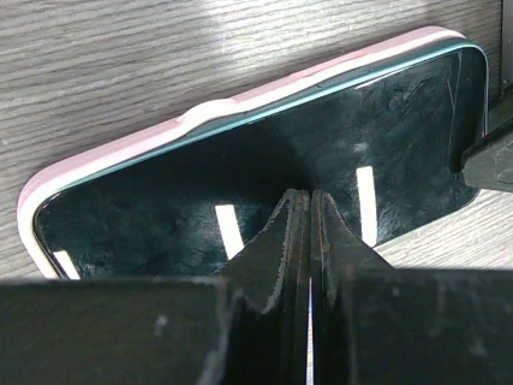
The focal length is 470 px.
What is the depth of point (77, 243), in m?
0.12
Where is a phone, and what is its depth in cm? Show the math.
Pixel: (371, 126)
Edges: (34, 261), (486, 106)
Span in the image = √((486 − 34)² + (261 − 106)²) = 478 px
Real span ≈ 15.0 cm
Distance = focal length × real span ÷ span in the image = 470 × 15.0 ÷ 478 = 14.7 cm
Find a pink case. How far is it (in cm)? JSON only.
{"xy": [75, 169], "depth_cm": 12.1}
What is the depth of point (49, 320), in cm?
3.2
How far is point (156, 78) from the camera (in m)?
0.13
